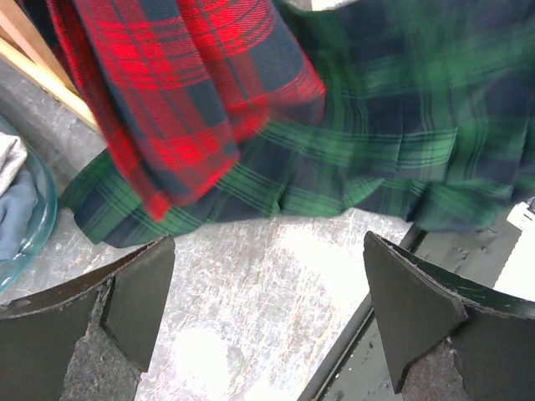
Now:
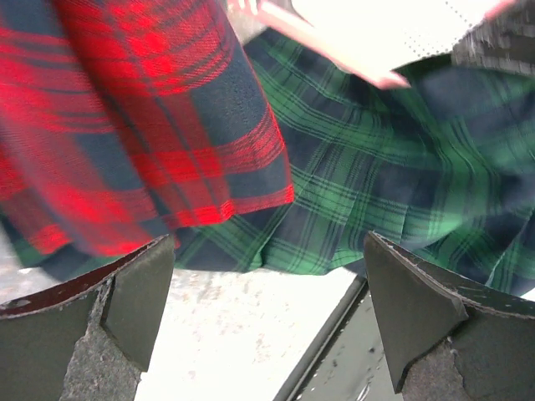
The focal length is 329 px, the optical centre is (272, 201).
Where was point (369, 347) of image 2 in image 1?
hidden
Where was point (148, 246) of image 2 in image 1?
on the gripper
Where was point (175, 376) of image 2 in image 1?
[222, 353]
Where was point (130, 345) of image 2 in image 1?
on the gripper
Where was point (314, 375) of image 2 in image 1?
[351, 355]
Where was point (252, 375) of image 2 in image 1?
[292, 354]
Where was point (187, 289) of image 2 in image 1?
[230, 275]
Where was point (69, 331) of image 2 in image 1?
on the gripper
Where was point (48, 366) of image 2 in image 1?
on the gripper
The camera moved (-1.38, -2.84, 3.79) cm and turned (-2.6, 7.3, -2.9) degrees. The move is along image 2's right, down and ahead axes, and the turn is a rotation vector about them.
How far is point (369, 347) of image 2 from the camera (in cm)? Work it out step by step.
Match in image 1: hidden, so can't triangulate
Depth ≈ 40.1 cm
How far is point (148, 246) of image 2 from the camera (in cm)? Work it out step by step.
Match in image 1: it moves with the camera, so can't triangulate
Depth ≈ 12.5 cm
